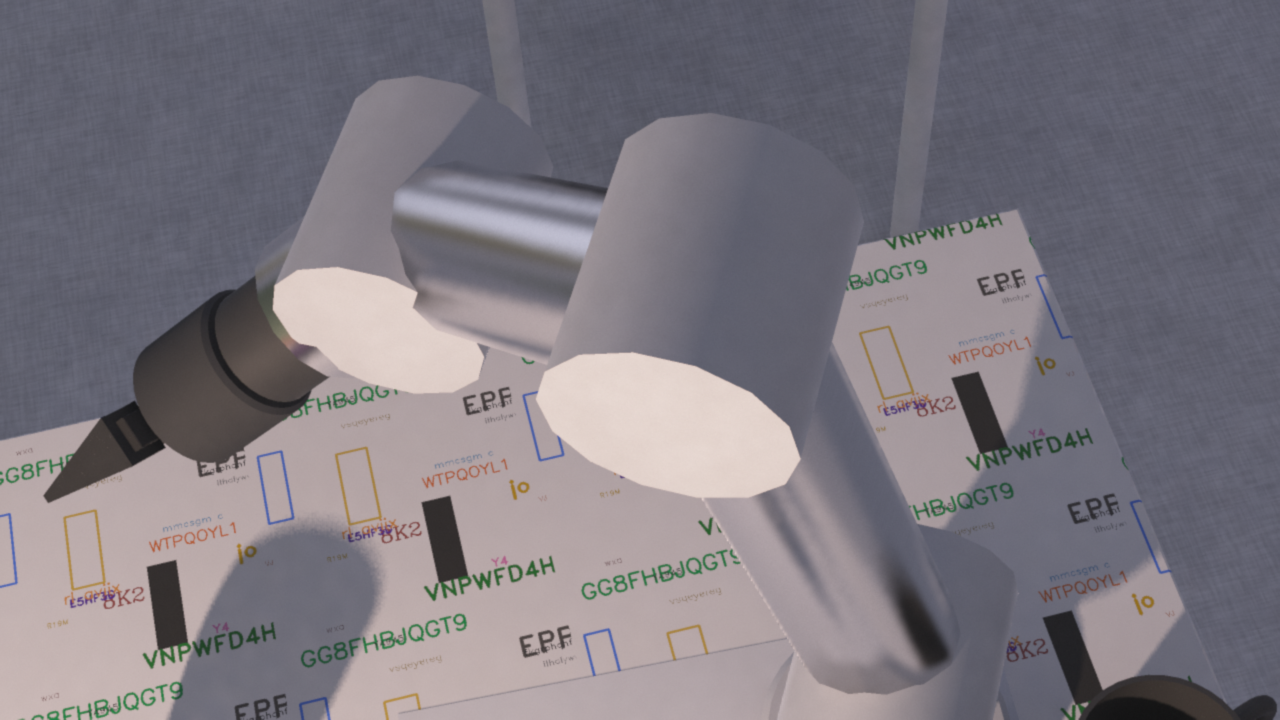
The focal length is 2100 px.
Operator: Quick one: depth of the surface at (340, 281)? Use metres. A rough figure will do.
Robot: 0.9
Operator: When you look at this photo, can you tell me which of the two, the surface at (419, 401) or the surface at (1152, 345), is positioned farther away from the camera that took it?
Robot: surface at (1152, 345)
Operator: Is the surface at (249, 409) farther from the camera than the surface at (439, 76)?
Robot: No.
